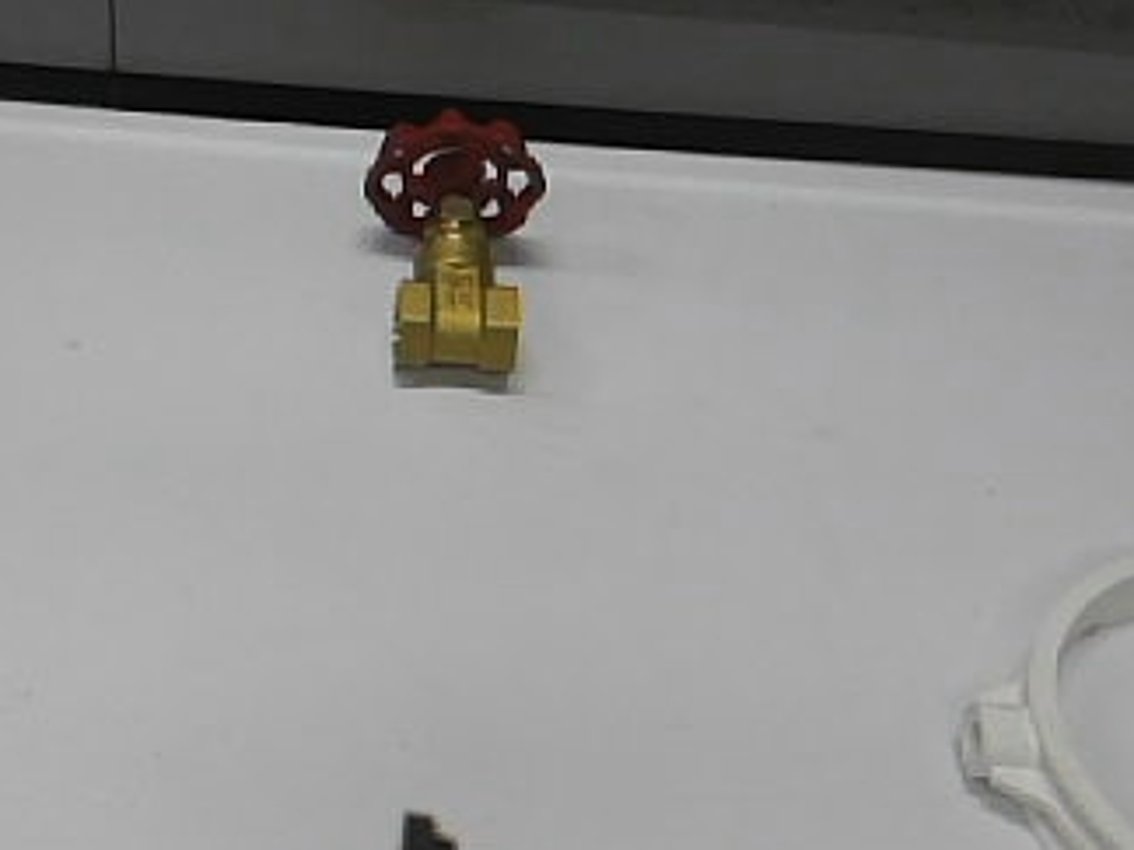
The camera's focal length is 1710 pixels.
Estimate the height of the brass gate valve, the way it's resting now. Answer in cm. 4.2 centimetres
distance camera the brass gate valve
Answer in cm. 49.7 centimetres
